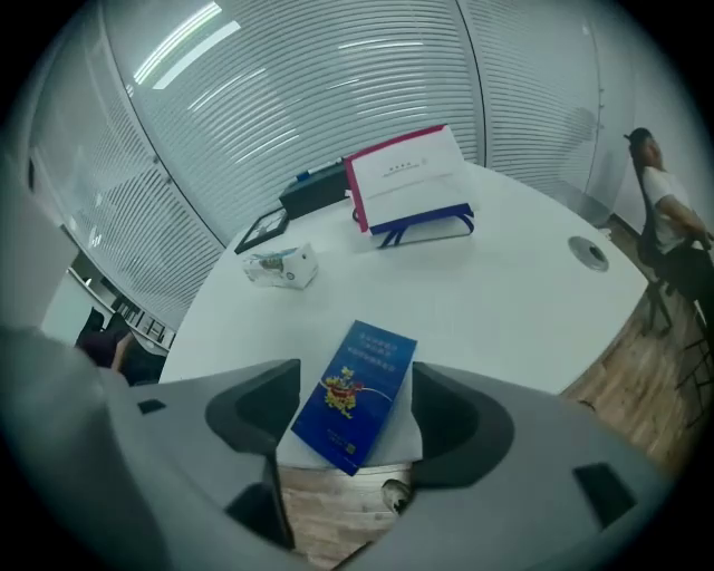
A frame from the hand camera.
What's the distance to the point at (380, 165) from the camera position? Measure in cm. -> The depth is 15.8 cm.
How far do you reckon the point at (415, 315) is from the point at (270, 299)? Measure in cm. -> Looks like 18.3 cm.
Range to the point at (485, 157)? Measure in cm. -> It's roughly 42.8 cm from the lens.
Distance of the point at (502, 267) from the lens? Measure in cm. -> Roughly 13.8 cm from the viewpoint.
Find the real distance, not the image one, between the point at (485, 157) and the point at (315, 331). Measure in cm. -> ~75.2 cm
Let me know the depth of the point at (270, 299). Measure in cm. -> Around 21.3 cm.
